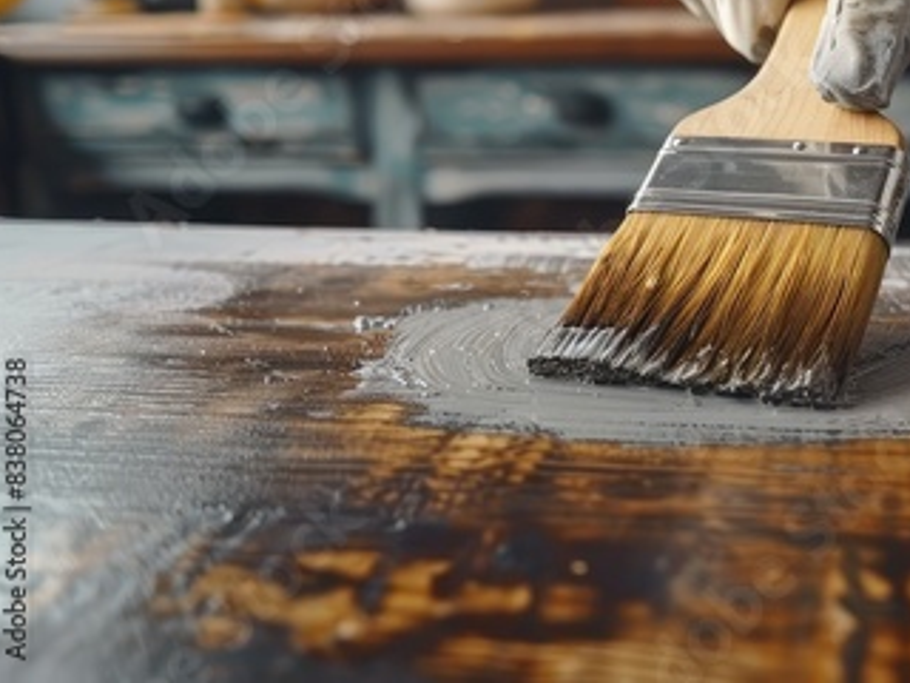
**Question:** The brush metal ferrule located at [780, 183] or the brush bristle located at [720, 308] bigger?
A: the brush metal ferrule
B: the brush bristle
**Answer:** B: the brush bristle

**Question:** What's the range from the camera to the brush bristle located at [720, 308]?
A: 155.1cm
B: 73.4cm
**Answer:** B: 73.4cm

